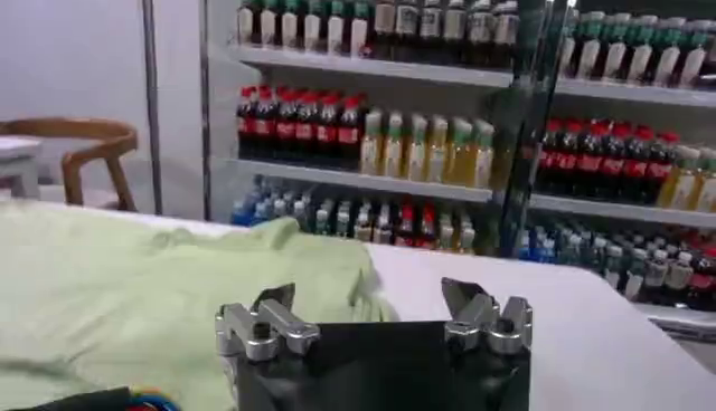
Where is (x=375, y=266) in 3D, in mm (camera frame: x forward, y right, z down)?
(454, 16, 66)

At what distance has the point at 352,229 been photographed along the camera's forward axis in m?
1.300

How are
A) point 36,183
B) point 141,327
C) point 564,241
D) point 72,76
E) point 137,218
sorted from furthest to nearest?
point 72,76 → point 564,241 → point 36,183 → point 137,218 → point 141,327

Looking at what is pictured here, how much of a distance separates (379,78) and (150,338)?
1.362m

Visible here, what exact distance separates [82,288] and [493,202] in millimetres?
1080

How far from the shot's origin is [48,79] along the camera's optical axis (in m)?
1.871

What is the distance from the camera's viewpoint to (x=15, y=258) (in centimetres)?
38.6

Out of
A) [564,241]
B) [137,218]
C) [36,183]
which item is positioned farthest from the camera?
[564,241]

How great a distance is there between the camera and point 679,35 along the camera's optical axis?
106.2 centimetres

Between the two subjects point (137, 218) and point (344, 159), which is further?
point (344, 159)

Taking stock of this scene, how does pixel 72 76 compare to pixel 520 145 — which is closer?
pixel 520 145

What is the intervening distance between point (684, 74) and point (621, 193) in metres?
0.380

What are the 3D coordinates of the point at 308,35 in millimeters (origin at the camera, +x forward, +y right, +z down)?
(1150, -169, -554)

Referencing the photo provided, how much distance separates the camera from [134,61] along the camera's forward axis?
1783 mm

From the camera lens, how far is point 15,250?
40.1 cm

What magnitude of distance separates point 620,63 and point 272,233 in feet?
3.839

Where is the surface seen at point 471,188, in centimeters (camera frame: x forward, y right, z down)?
(119.5, 35.2, -7.9)

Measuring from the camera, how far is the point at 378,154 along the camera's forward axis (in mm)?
1216

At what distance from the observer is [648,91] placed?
107.1 centimetres

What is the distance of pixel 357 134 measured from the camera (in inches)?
47.67

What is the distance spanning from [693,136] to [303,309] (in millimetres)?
1725

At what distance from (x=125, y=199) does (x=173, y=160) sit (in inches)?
19.96

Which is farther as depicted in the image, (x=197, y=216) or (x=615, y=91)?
(x=197, y=216)
